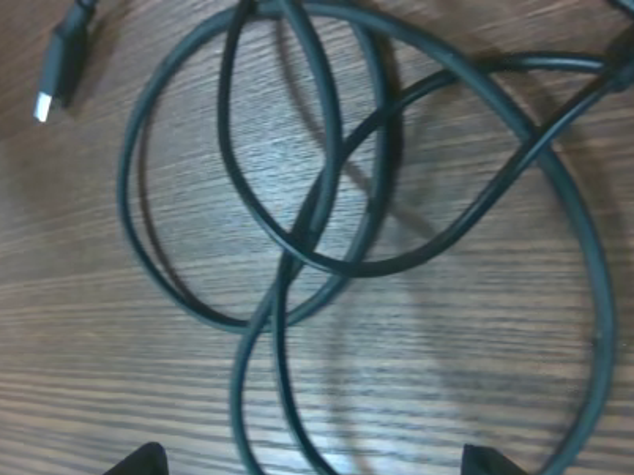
The small plug seen at (65, 57), relative to the gripper: left side or right side?
left
How much distance separates the camera from the small plug seen at (65, 57), in cm?
18.1
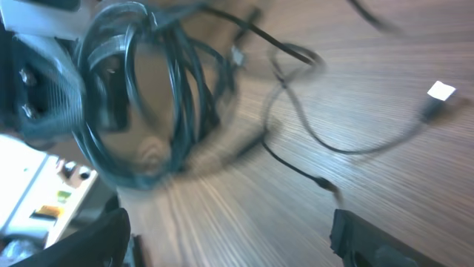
The small square connector seen at (441, 91), relative to the gripper: left side or right side?
right
How much distance separates the camera from the small square connector seen at (441, 91), in cm?
22.1
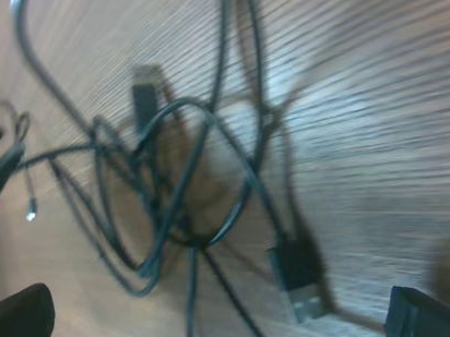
The small plug seen at (293, 255), relative to the gripper: left side or right side?
right
How much distance separates the camera from the small plug seen at (293, 255), in cm?
12.9
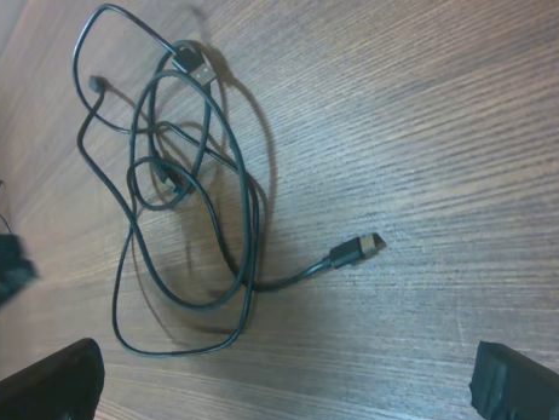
The small plug seen at (363, 247), relative to the gripper: left side or right side?
right
How much distance separates the camera from the small plug seen at (363, 247), in cm?
18.1
